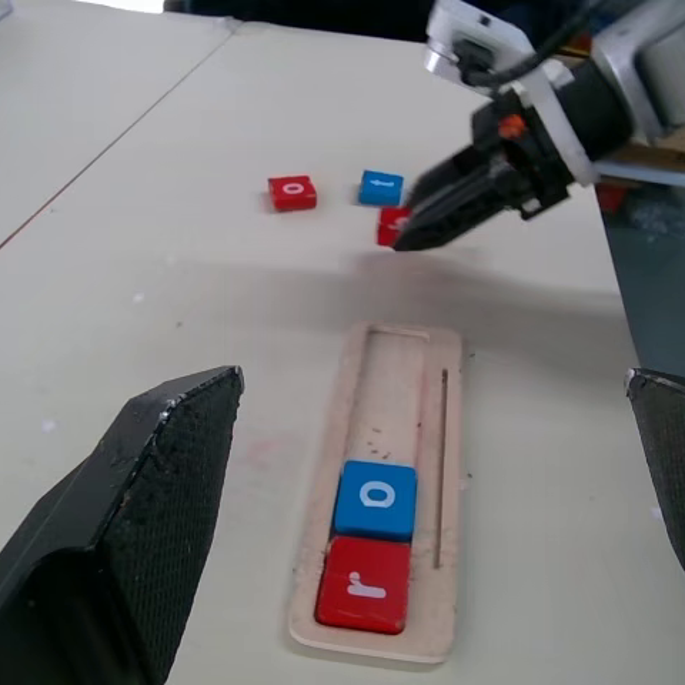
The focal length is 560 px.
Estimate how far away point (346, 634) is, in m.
0.19
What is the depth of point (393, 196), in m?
0.39
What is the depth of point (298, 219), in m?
0.37
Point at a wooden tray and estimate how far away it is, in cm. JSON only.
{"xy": [398, 374], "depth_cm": 27.7}
